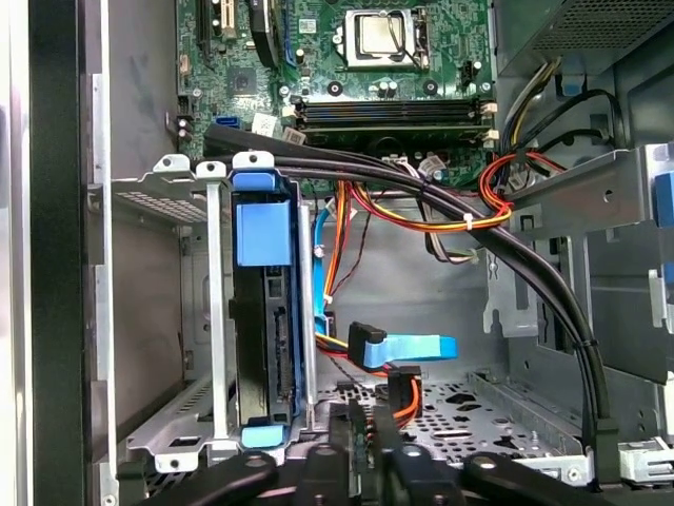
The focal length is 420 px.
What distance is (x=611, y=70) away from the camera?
0.340 meters

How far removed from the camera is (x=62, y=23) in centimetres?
15.9

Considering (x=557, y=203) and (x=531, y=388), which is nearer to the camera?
(x=557, y=203)

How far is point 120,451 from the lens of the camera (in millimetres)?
164

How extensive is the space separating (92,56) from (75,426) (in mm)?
143

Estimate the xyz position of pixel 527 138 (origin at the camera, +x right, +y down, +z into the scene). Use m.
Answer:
(0.143, -0.090, 0.312)

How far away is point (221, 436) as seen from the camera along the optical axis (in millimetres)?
173

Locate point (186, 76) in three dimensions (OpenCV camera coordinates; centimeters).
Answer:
(-11.6, -13.9, 31.7)

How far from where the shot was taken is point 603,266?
0.275m

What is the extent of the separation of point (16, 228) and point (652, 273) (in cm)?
41.4

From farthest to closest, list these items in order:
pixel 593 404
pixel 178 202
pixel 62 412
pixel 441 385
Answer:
pixel 441 385 → pixel 178 202 → pixel 593 404 → pixel 62 412

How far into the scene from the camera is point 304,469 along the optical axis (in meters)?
0.100

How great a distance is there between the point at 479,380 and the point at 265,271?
19.3 centimetres

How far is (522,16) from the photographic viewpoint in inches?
11.65

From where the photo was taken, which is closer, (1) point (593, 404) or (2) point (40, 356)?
(2) point (40, 356)

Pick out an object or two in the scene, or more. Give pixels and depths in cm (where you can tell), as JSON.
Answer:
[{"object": "blue flat cable", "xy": [416, 346]}, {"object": "disk", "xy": [264, 317], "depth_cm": 17.8}]

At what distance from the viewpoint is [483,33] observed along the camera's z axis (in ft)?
1.082

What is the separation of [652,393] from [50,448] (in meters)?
0.245
